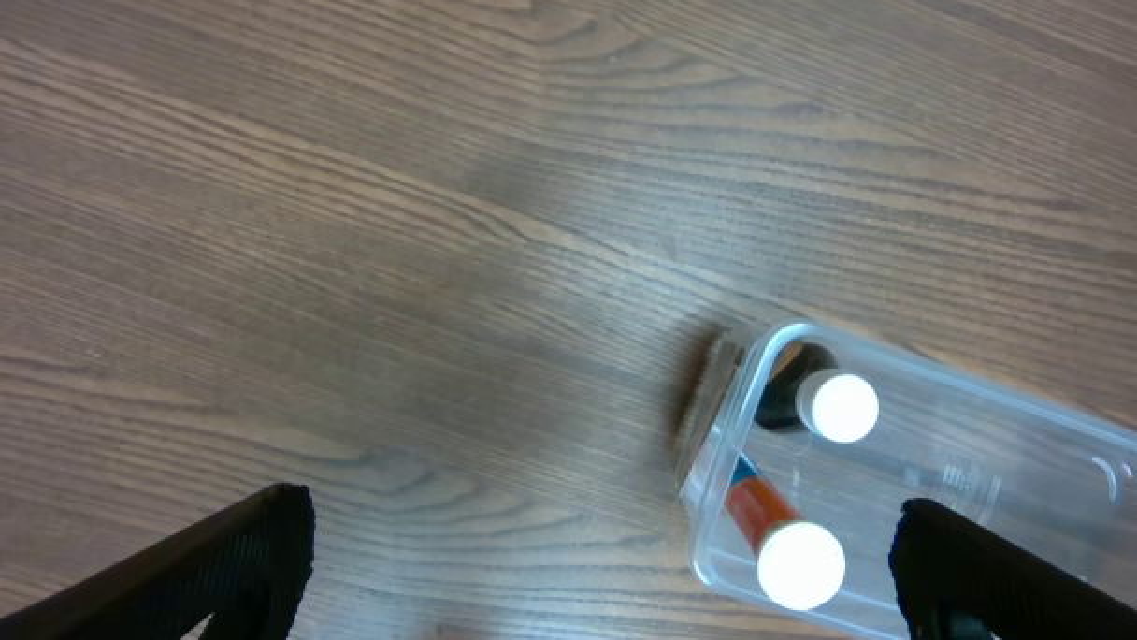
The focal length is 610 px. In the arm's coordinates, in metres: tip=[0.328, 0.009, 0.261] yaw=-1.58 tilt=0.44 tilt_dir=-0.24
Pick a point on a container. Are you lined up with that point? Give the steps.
Container: at (1066, 481)
Where the gripper would land: (552, 348)
Gap right in the image: about 0.339 m
Gap up in the image: about -0.089 m
Image right, in the arm's axes = (cos(yaw), sin(yaw)) = (cos(-1.58), sin(-1.58)) = (-0.009, -1.000)
Image up, in the arm's axes = (-sin(yaw), cos(yaw)) = (1.000, -0.009)
Move = gap right * image right + gap up * image up = 0.339 * (-0.009, -1.000) + (-0.089) * (1.000, -0.009) = (-0.092, -0.338) m
New position = tip + move = (0.328, 0.009) + (-0.092, -0.338) = (0.236, -0.329) m
Length of the move = sqrt((-0.092)^2 + (-0.338)^2) = 0.350 m
Lined up (within 0.02 m)? 0.350 >= 0.02, so no
